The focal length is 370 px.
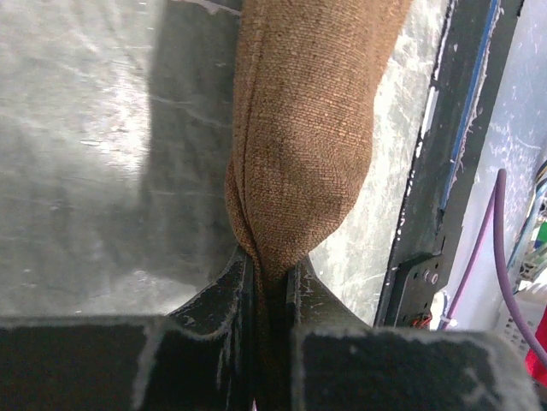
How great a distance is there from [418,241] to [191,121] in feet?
0.75

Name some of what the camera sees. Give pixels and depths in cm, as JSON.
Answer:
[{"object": "cloth", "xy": [308, 128], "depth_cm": 11.0}]

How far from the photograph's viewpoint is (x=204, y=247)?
0.518ft

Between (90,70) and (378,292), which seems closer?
(90,70)

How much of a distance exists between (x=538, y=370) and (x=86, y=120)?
60.0 cm

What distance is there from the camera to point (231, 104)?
14.6 centimetres

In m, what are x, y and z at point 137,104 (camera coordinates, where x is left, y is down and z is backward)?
(0.044, -0.033, -0.122)

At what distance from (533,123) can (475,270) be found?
0.19 meters

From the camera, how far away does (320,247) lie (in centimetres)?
21.4

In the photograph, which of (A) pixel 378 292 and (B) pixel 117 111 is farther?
(A) pixel 378 292

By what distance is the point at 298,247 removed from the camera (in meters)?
0.12

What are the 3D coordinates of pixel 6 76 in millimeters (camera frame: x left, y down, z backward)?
(69, -33, -99)

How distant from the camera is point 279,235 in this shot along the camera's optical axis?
0.12m

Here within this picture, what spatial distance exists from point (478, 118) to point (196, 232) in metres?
0.27

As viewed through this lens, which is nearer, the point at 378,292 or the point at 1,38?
the point at 1,38

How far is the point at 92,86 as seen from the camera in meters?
0.11

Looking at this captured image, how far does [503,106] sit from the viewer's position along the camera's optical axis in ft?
1.11

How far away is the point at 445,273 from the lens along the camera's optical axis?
1.178ft
